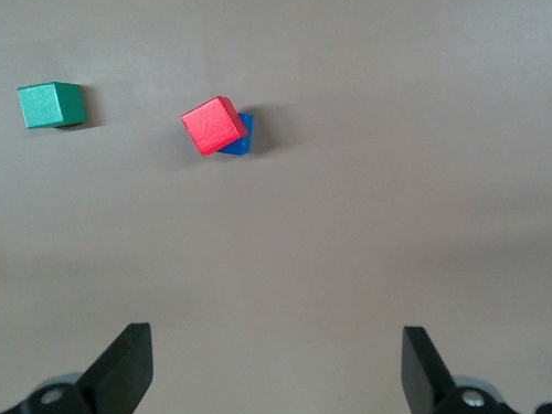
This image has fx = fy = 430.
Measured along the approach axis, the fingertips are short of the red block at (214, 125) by 30cm.
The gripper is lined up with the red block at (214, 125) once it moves 9cm to the left and 9cm up.
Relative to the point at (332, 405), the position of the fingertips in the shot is higher.
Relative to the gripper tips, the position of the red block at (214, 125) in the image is higher.
